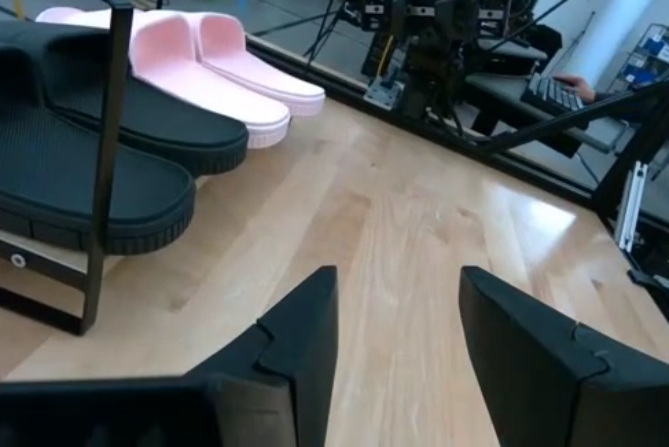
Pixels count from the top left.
how much further does the gripper need to advance to be level with the black slide at x=6, y=158
[cm] -> 13.2
How much lateral travel brings the tool tip in line with the black slide at x=6, y=158? [cm] Positive means right. -> -19.9
